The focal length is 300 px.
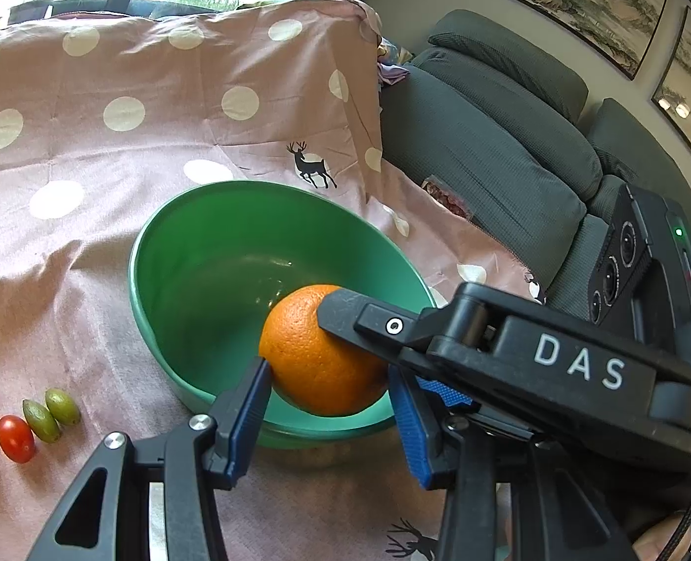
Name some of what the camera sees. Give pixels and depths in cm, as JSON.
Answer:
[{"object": "cloth", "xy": [137, 114], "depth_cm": 30.4}, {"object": "green bowl", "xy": [186, 262], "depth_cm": 20.4}]

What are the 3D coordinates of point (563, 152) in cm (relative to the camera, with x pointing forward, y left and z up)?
(60.8, -59.0, 34.7)

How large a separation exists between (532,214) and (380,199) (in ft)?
1.12

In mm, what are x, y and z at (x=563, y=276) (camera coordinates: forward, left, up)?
(571, -505, 13)

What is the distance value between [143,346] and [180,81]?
1.394 feet

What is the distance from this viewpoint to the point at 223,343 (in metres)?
0.19

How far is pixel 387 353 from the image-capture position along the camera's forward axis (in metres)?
0.09

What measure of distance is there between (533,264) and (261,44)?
2.253 ft

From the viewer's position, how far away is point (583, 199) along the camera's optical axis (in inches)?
23.82

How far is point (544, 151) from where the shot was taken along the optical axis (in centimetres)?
62.6

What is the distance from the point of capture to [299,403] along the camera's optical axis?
0.365ft

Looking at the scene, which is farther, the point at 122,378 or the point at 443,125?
the point at 443,125

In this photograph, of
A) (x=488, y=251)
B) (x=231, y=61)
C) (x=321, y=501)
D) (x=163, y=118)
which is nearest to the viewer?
(x=321, y=501)

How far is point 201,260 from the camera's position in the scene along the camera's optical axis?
216 millimetres

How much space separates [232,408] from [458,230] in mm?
540

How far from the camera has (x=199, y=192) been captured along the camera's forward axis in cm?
18.3

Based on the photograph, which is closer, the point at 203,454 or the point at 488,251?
the point at 203,454

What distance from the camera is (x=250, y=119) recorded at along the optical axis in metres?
0.43
